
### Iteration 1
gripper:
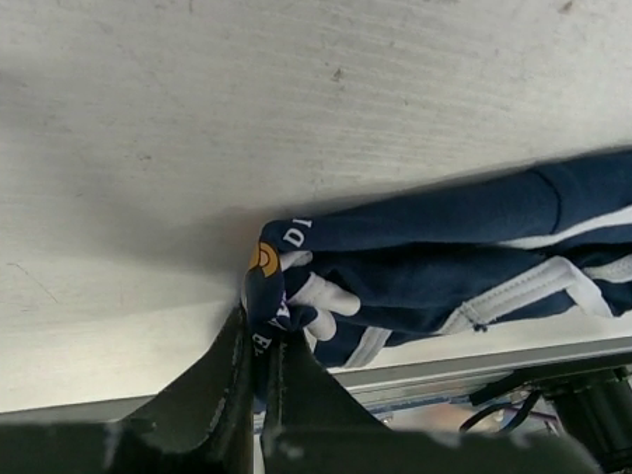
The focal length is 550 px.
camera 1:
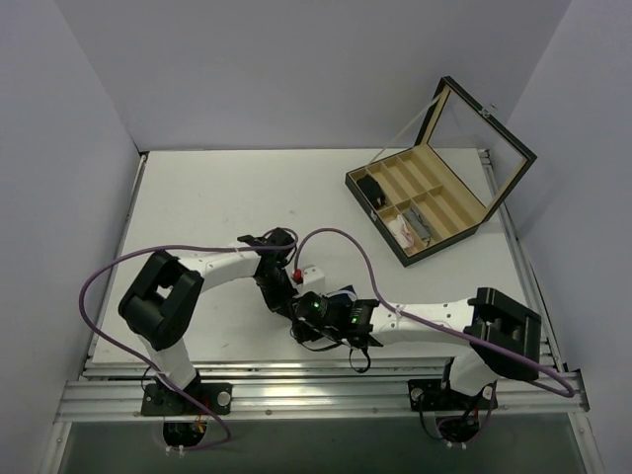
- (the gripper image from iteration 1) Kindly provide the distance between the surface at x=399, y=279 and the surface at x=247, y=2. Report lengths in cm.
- 8.0 centimetres.
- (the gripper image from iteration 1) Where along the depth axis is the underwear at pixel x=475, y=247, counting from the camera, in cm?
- 14.7 centimetres.

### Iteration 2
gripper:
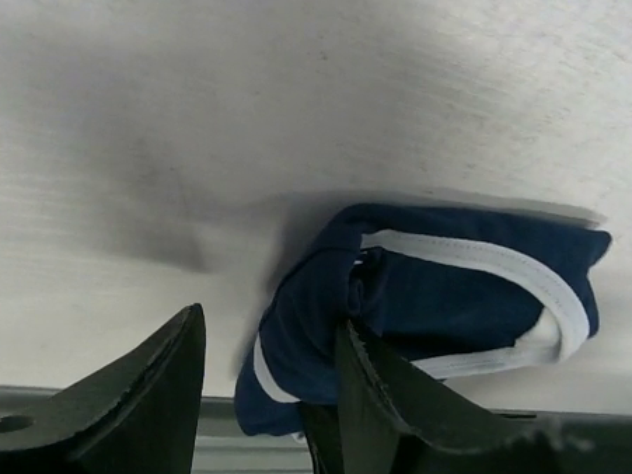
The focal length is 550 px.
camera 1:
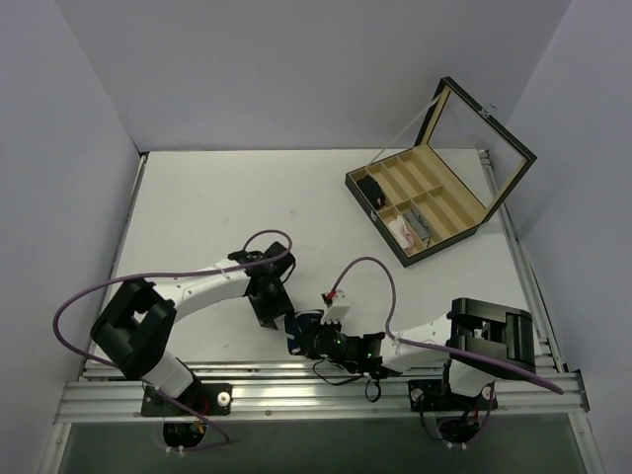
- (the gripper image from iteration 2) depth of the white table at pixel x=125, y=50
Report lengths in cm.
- 10.7 centimetres.
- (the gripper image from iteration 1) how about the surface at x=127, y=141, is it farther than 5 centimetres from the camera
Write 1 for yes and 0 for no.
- 1
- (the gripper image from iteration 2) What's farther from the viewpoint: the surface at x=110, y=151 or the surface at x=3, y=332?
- The surface at x=3, y=332.
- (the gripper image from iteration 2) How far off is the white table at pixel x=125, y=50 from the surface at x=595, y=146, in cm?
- 12.3 centimetres.
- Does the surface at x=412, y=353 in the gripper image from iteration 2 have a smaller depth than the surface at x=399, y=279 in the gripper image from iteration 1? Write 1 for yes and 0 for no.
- 0
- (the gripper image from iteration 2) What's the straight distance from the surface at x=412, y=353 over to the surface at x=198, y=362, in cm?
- 8.2 centimetres.
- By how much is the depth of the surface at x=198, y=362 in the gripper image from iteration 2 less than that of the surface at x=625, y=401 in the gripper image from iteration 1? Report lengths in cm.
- 29.6 centimetres.
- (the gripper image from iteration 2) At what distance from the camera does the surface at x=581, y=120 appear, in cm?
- 14.5 centimetres.
